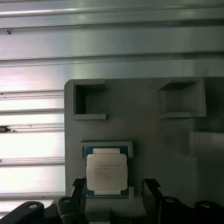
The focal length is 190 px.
Let me know the depth of the cpu at 106,170. Measure in cm.
around 19.3 centimeters
In this image, which is closer: pixel 165,8 or pixel 80,87?
pixel 80,87
What's the distance to pixel 119,141 from the camera position, in cm?
around 19.8 centimeters
